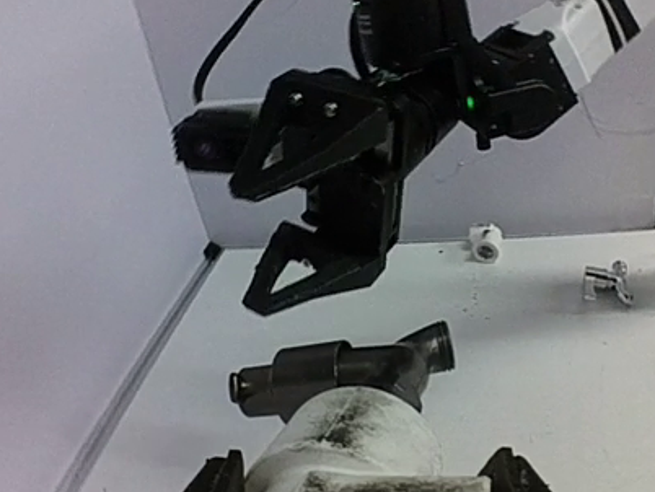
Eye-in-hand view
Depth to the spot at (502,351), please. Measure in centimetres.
61.2 centimetres.
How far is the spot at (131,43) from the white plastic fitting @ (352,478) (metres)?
Looks like 0.806 metres.
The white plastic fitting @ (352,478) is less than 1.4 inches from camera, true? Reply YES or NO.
NO
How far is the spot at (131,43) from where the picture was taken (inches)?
Close to 29.7 inches.
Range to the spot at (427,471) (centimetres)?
10.3 centimetres.
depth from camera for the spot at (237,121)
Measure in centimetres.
It's 33.0 centimetres away.
